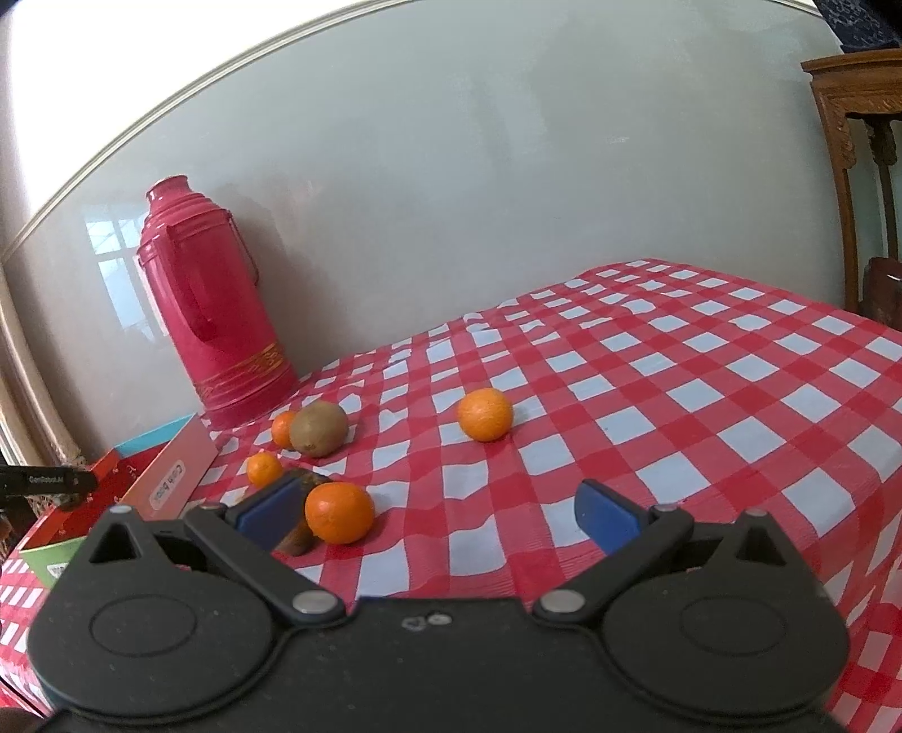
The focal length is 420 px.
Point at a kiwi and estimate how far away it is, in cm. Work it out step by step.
Location: (317, 431)
Opposite edges: (306, 456), (332, 403)
Size in pixels = sqrt((332 - 306)**2 + (456 - 403)**2) = 59 px
Real size ~ 5.1 cm
Distance from the camera = focal length * real size / size in pixels = 420 * 5.1 / 59 = 36.3 cm
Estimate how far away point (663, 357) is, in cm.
30.1
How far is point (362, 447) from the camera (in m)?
0.344
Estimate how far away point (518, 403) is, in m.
0.321
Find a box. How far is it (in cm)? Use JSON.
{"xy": [158, 469], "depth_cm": 32.6}
